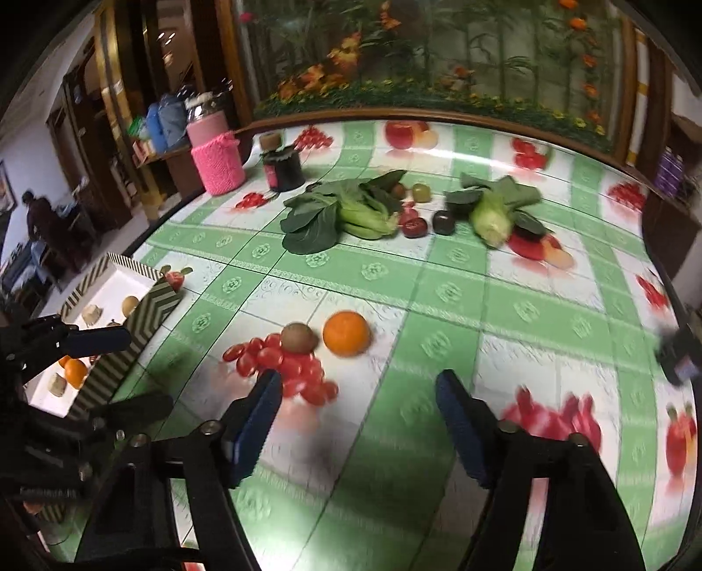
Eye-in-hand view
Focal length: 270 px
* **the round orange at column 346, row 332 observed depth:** 17 centimetres
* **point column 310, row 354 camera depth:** 18 centimetres
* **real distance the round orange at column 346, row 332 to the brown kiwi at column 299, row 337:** 3 centimetres
